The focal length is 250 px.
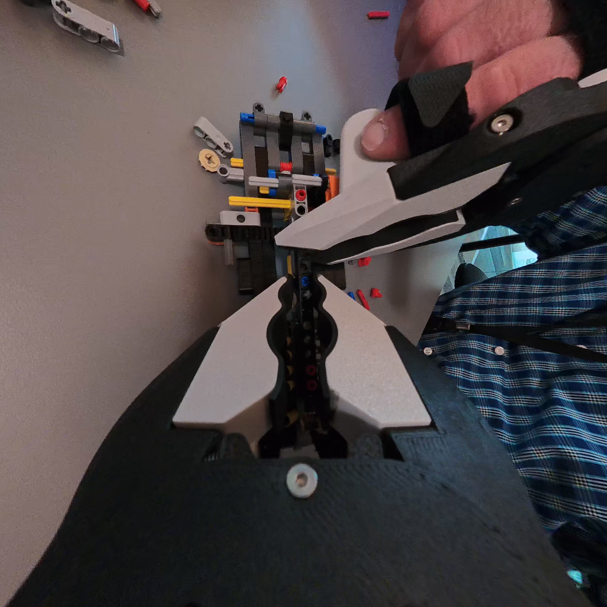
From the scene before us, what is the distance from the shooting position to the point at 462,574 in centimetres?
3.9

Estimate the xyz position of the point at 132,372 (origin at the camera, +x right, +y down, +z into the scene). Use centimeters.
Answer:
(-8.6, 3.5, 12.9)

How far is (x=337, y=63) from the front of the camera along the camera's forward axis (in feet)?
0.782

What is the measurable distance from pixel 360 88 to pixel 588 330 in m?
0.331

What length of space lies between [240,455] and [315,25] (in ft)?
1.051

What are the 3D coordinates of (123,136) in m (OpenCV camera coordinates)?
(-0.091, -0.084, 0.128)

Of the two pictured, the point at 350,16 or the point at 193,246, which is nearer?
the point at 193,246

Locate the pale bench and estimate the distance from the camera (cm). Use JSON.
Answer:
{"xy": [98, 229], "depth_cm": 12.2}

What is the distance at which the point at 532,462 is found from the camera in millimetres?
215

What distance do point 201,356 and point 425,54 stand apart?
0.503ft

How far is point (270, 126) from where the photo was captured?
0.157m

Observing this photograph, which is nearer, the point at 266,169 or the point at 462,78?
the point at 462,78

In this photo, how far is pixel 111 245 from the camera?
0.408ft

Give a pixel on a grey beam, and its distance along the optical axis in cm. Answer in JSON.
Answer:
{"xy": [87, 26], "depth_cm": 11.4}

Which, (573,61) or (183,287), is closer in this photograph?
(573,61)

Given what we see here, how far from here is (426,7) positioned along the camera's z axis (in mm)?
105

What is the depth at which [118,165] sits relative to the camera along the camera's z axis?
0.417 ft

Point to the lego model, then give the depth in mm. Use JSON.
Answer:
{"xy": [279, 184], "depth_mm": 146}

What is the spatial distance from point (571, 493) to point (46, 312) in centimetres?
35.5

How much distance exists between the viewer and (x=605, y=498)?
184 millimetres
